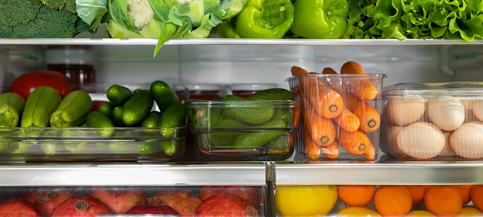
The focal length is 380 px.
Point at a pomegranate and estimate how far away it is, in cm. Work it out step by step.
Pixel: (231, 190)
Edges: (198, 190), (258, 194)
Size in the image = sqrt((258 - 198)^2 + (194 - 190)^2) = 60 px
Actual size: about 8.6 cm
Depth = focal length * actual size / size in the image = 380 * 8.6 / 60 = 54.5 cm
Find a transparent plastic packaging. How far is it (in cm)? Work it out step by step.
Pixel: (245, 134)
Edges: (190, 129), (298, 129)
Size in the image = 298 - 190 = 108 px
Actual size: about 15.5 cm
Depth = focal length * actual size / size in the image = 380 * 15.5 / 108 = 54.5 cm
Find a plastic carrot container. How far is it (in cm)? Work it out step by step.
Pixel: (339, 115)
Edges: (322, 73), (356, 158)
Size in the image = sqrt((356 - 322)^2 + (158 - 73)^2) = 92 px
Actual size: about 13.1 cm
Depth = focal length * actual size / size in the image = 380 * 13.1 / 92 = 54.1 cm
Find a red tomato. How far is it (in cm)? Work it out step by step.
Pixel: (40, 81)
Edges: (11, 84), (69, 82)
Size in the image = sqrt((69 - 11)^2 + (84 - 82)^2) = 58 px
Actual size: about 10.5 cm
Depth = focal length * actual size / size in the image = 380 * 10.5 / 58 = 68.8 cm
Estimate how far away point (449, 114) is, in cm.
53.7
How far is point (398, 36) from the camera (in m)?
0.524
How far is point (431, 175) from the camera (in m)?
0.524
